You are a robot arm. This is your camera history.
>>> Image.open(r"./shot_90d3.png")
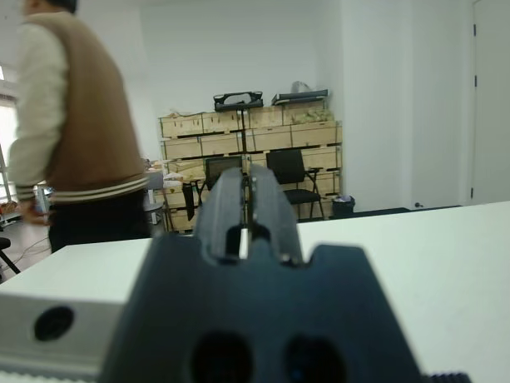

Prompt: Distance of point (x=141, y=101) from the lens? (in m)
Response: 3.06 metres

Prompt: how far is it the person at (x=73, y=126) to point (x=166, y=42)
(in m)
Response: 2.71 metres

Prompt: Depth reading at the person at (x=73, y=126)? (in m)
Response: 0.65 metres

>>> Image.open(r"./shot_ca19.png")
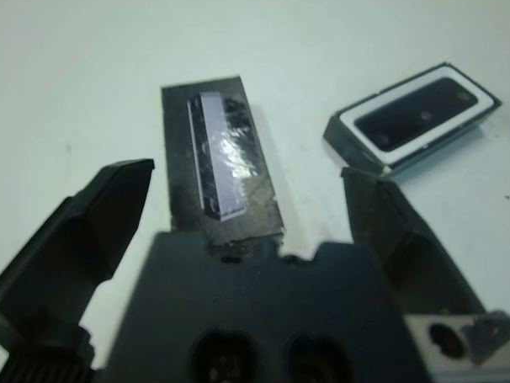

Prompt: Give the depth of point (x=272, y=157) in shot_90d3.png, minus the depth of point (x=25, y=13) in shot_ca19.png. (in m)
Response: 2.24 metres

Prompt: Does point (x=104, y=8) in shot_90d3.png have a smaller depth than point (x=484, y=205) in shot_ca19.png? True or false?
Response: false

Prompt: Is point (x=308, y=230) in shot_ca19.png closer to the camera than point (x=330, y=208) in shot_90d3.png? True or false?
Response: true

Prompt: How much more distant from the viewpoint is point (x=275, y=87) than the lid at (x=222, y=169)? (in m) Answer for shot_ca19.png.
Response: 0.07 metres

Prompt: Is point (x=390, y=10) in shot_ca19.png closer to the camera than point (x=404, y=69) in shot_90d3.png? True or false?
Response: true

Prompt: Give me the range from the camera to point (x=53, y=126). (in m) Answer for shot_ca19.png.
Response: 0.19 metres

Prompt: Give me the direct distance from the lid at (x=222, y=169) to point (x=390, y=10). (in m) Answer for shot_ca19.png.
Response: 0.26 metres

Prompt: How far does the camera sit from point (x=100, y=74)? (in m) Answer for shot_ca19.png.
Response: 0.21 metres

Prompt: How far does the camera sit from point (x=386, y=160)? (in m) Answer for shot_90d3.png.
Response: 2.56 metres

